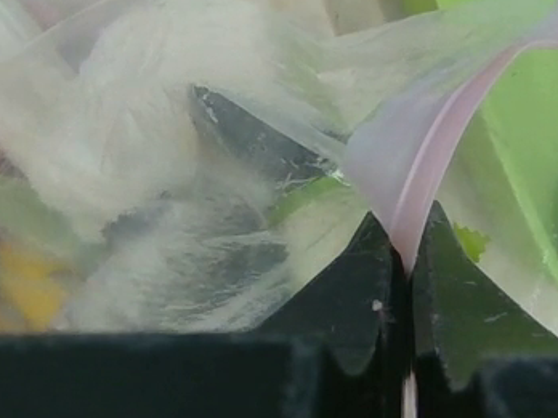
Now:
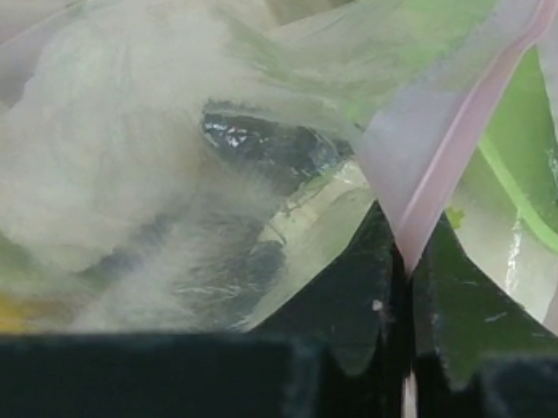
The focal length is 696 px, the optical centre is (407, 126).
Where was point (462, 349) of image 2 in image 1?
on the gripper
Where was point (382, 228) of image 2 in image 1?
on the gripper
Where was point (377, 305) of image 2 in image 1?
on the gripper
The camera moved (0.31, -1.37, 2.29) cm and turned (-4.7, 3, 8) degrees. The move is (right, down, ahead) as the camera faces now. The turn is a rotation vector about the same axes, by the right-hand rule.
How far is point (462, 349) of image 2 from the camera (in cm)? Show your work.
Match in image 1: it moves with the camera, so can't triangulate
Depth ≈ 7.5 cm
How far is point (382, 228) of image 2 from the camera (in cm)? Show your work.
Match in image 1: it moves with the camera, so can't triangulate
Depth ≈ 12.2 cm
